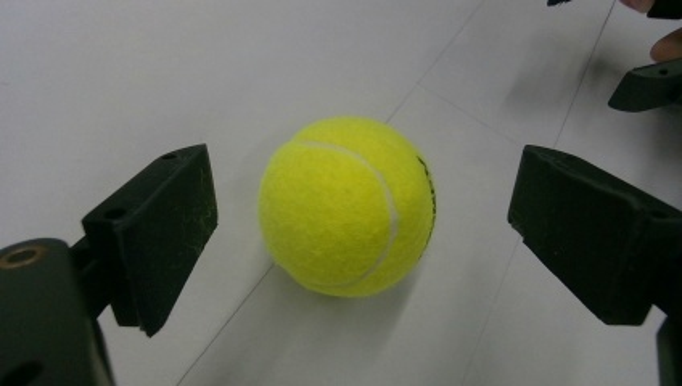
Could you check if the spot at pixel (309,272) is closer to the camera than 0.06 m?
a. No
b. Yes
a.

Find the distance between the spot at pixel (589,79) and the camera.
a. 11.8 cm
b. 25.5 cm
b.

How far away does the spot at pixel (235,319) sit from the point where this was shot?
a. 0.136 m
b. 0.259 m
a.

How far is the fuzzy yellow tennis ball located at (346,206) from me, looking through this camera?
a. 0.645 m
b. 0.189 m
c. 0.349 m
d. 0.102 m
d.

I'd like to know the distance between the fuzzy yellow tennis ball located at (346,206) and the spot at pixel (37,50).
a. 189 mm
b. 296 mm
a.

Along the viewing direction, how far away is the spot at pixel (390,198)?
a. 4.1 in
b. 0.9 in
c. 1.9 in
a.

